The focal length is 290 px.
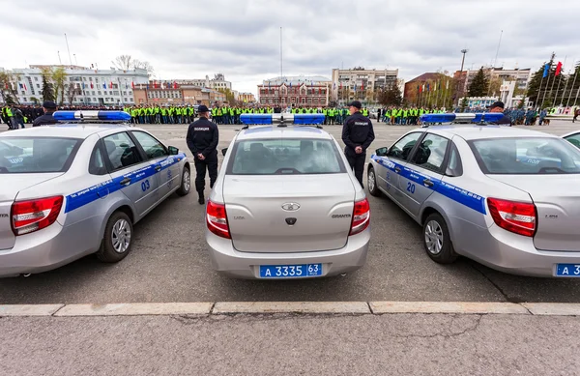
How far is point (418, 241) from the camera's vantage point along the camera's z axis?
418 cm

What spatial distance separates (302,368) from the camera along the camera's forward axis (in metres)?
2.10

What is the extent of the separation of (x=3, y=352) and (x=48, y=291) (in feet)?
2.88

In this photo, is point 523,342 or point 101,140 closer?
point 523,342

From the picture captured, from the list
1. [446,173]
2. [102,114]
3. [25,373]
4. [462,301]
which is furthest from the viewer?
[102,114]

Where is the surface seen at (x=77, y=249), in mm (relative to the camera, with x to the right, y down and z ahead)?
(-2164, 631, 2977)

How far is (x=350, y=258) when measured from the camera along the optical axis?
268 centimetres

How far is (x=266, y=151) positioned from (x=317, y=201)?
45.8 inches

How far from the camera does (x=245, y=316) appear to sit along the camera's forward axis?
2648 millimetres

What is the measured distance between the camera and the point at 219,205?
2580 mm

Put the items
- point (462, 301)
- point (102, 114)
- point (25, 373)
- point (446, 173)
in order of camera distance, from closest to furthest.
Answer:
point (25, 373) < point (462, 301) < point (446, 173) < point (102, 114)

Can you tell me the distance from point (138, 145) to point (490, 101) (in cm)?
6100

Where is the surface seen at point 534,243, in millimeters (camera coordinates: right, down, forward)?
(2187, 494, 2615)

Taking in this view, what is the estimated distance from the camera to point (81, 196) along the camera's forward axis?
302cm

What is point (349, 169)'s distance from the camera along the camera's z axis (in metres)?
3.25

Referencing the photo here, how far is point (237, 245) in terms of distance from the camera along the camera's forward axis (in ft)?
8.57

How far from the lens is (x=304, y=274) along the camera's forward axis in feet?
8.68

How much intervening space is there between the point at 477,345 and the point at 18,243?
13.0ft

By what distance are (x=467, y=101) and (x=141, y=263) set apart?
68.5m

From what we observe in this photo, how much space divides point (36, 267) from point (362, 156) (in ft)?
17.3

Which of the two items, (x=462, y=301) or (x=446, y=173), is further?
(x=446, y=173)

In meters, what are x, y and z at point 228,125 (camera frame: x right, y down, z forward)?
(-5.90, -6.04, 28.08)

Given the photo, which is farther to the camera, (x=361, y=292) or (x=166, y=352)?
(x=361, y=292)
